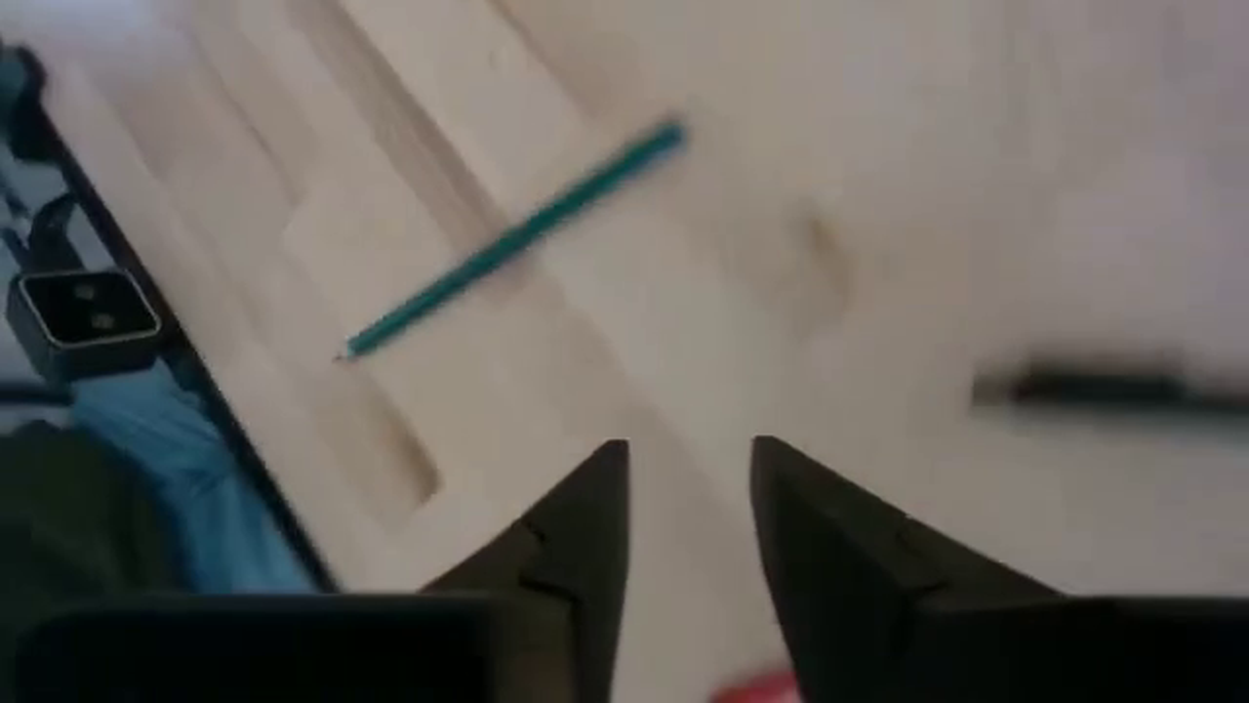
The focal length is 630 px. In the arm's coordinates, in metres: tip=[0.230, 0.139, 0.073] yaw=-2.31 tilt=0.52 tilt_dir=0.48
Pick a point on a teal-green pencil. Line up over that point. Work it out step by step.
Teal-green pencil: at (660, 139)
Spot straight below the gripper: (801, 372)
Offset right in the picture ≈ -0.046 m
Offset up in the picture ≈ 0.067 m
Picture right, in the arm's axes = (cos(yaw), sin(yaw)) = (cos(-2.31), sin(-2.31)) = (-0.674, -0.739)
Picture up, in the arm's axes = (-sin(yaw), cos(yaw)) = (0.739, -0.674)
Move = offset right × picture right + offset up × picture up = -0.046 × (-0.674, -0.739) + 0.067 × (0.739, -0.674) = (0.081, -0.011) m
New position = tip + move = (0.230, 0.139) + (0.081, -0.011) = (0.311, 0.128) m
Distance to move = √(0.081² + (-0.011)²) = 0.082 m
Already lined up (within 0.02 m)? 0.082 ≥ 0.02, so no
